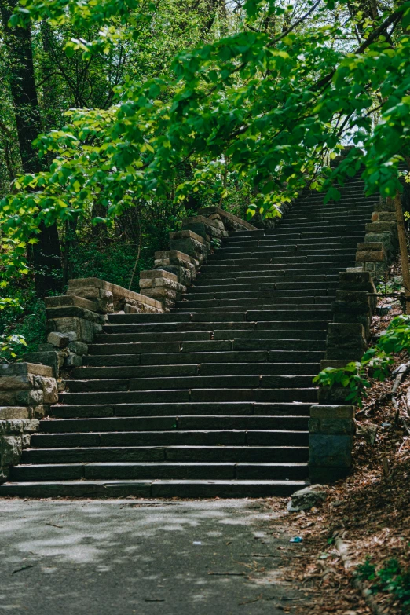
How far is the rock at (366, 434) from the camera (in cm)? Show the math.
Opposite edges: (371, 423), (371, 446)
True size ≈ 24.9 cm
Size in the image = 446 − 423 = 23 px
Focal length ≈ 700 px
Depth = focal length × true size / size in the image = 700 × 24.9 / 23 = 757.8 cm
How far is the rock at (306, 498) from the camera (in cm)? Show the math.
Opposite edges: (286, 507), (327, 489)
True size ≈ 42.8 cm
Size in the image = √((327 − 286)² + (507 − 489)²) = 45 px
Depth = focal length × true size / size in the image = 700 × 42.8 / 45 = 665.8 cm
